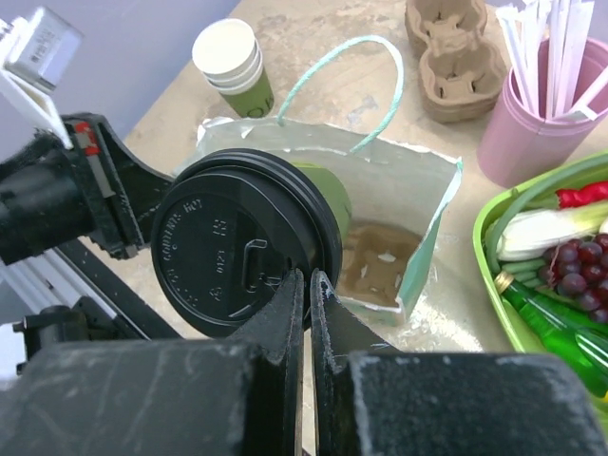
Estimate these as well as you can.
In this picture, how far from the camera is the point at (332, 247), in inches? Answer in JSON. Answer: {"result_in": 5.8}
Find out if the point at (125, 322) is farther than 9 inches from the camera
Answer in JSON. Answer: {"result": true}
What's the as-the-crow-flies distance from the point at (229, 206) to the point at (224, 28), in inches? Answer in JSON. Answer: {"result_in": 18.0}
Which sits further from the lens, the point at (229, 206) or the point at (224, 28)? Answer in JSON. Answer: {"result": "point at (224, 28)"}
